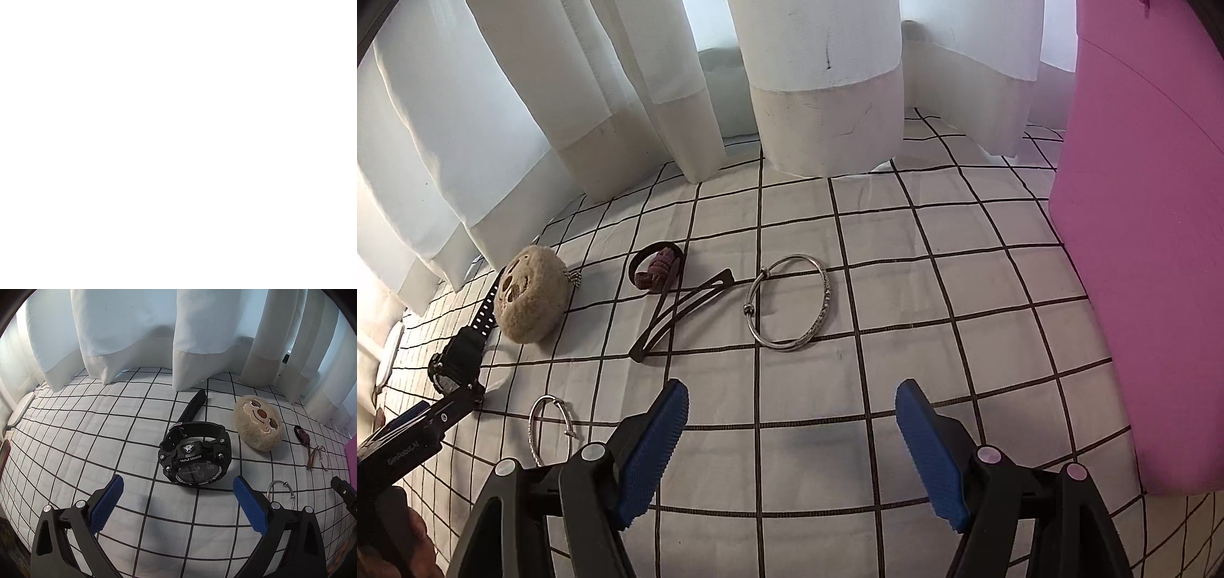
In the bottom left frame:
Taking the point at (x=182, y=554) as the reference, how far behind it is the point at (x=286, y=461) in depth (centimetres)? Tell me briefly.
5.1cm behind.
Figure out whether the black watch @ (x=195, y=459) or the point at (x=262, y=420) is nearer the camera. Answer in a sentence.
The black watch @ (x=195, y=459) is closest.
Who's closer to the camera, the point at (x=88, y=391) or the point at (x=194, y=538)? Answer in a sentence.
The point at (x=194, y=538) is closest.
the point at (x=260, y=371) or the point at (x=143, y=429) nearer to camera
Tell me briefly.
The point at (x=143, y=429), I think.
Straight-line distance, the point at (x=182, y=554) to the black watch @ (x=195, y=459) (centimetres)? Answer in a sentence.
That's roughly 9.9cm.
how far between the point at (x=260, y=371) and the point at (x=88, y=391)
Give it in centimetres. Tell me briefly.
Roughly 33.4cm in a straight line.
